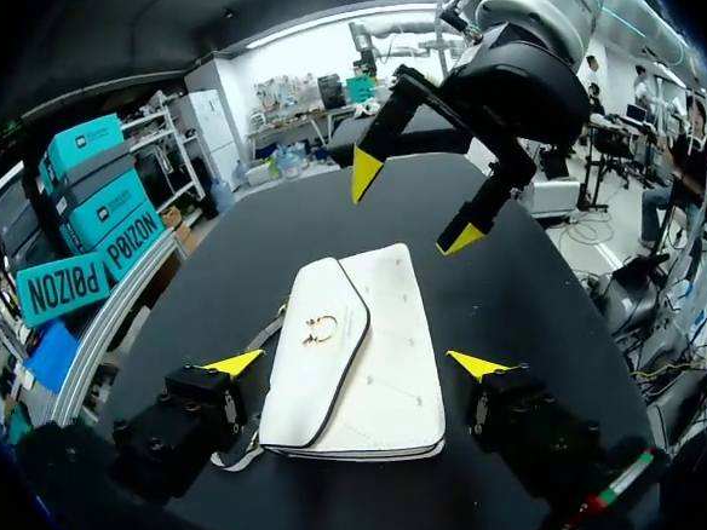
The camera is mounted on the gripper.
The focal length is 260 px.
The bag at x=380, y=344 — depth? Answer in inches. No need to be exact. The bag at x=380, y=344 sits about 7 inches away.
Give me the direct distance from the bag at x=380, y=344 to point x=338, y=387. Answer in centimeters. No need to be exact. Best guess: 5 centimeters.
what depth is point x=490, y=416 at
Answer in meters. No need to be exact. 0.06 meters, roughly.
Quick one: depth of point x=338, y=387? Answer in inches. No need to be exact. Somewhere near 6 inches.
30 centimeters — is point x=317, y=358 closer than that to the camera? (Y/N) Y
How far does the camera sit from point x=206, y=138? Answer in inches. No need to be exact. Around 128 inches.
